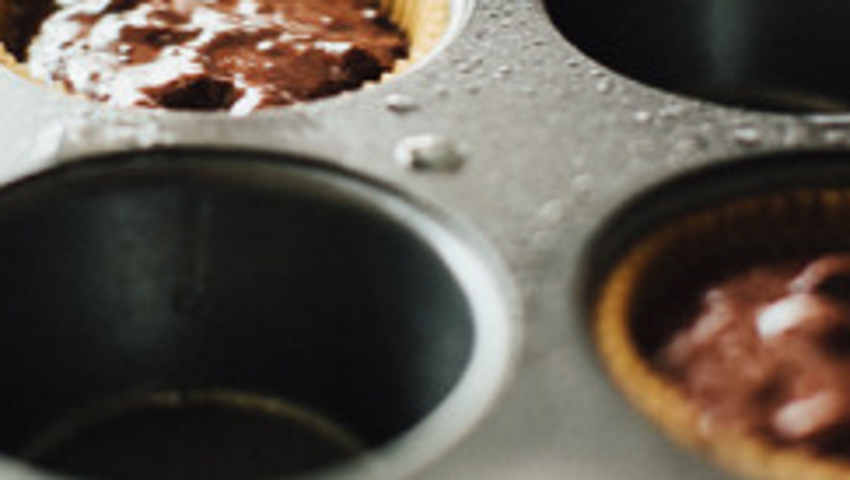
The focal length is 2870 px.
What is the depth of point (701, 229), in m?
0.346
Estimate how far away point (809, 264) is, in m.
0.350
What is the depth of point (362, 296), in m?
0.351
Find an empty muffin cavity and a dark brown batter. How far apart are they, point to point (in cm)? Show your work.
Empty muffin cavity: pixel (190, 320), depth ≈ 36.0 cm
Dark brown batter: pixel (208, 36), depth ≈ 39.5 cm
Gap across the image ≈ 3.6 cm
Depth gap = 39.5 - 36.0 = 3.5 cm
Distance = sqrt(gap across the image^2 + depth gap^2) = sqrt(3.6^2 + 3.5^2) = 5.0 cm
